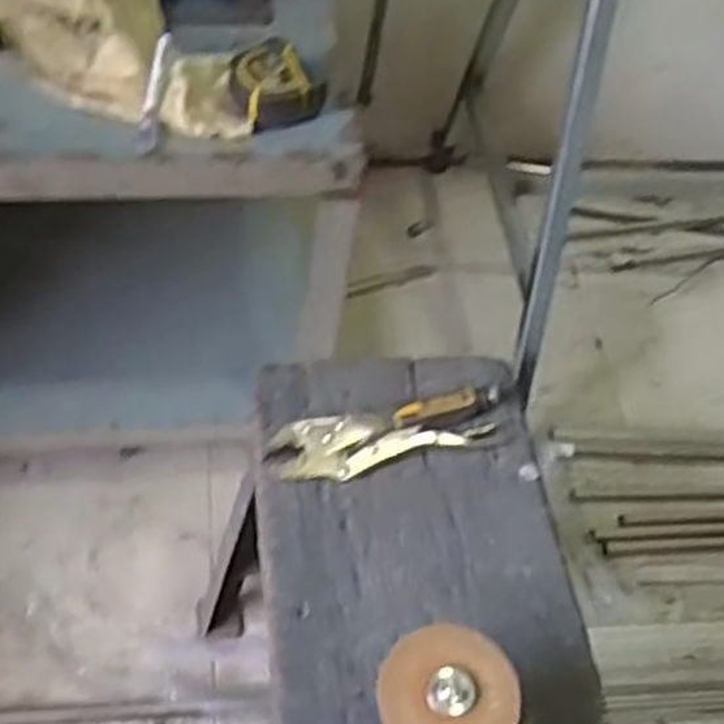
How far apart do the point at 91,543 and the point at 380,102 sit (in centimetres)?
88.6

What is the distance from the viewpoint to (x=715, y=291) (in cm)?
160.1

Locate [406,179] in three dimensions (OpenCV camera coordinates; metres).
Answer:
(0.076, -0.312, 1.655)

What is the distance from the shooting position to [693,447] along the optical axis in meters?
1.350

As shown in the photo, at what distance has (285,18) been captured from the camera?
97.8 centimetres

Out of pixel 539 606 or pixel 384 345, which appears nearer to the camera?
pixel 539 606

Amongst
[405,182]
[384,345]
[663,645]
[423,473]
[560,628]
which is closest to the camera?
[560,628]

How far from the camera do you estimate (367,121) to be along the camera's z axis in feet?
5.329

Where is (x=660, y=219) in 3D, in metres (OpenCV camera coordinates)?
(0.523, -0.249, 1.719)

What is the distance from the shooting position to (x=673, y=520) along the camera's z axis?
4.250 feet

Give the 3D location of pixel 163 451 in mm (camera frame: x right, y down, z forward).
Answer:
(-262, 118, 1249)

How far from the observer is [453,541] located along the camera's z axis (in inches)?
31.12

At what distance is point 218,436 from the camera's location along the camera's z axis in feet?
4.114

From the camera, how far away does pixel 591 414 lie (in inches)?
54.39

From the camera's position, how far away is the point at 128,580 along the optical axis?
1.156 m

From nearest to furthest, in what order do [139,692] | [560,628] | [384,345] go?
1. [560,628]
2. [139,692]
3. [384,345]

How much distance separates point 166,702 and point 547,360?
2.457 feet

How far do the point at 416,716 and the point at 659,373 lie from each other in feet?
3.209

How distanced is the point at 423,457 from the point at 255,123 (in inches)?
13.05

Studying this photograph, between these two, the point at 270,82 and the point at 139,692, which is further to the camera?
the point at 139,692

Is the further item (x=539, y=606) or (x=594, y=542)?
(x=594, y=542)

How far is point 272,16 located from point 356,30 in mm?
134

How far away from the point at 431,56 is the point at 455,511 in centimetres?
100.0
